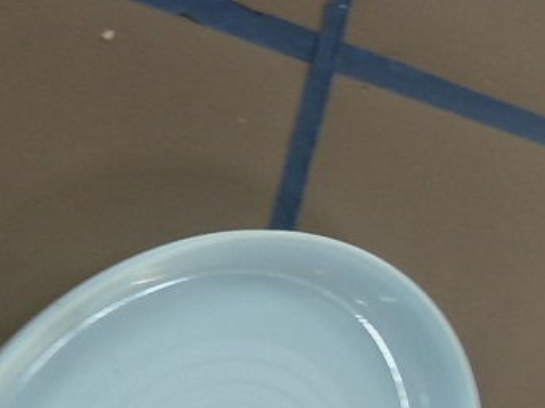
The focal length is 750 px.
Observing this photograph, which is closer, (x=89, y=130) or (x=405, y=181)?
(x=89, y=130)

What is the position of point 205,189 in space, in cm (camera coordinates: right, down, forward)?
(-1.9, -0.4, 21.8)

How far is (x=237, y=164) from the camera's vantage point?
0.222 m

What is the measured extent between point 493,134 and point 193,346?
0.132 metres

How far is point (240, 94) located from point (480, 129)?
0.299ft

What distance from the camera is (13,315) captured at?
19.2 centimetres

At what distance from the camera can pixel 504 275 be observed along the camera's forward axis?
0.275 m

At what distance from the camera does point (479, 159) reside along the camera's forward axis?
0.266 metres

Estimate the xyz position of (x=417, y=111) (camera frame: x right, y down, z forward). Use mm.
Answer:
(46, -29, 252)

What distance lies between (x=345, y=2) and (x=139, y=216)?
0.300 feet

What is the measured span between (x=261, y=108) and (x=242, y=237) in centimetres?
4.7

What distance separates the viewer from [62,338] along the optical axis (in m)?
0.181

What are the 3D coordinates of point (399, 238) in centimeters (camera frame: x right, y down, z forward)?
(4.2, 1.2, 25.2)

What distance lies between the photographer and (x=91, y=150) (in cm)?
20.1

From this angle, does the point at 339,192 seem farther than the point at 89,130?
Yes

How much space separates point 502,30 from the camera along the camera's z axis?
26.7 cm

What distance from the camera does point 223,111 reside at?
0.718 ft

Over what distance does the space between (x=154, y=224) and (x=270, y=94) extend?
5.2cm

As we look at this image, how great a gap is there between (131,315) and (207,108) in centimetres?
6.4

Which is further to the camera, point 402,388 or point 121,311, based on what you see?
point 402,388

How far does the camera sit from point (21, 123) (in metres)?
0.192
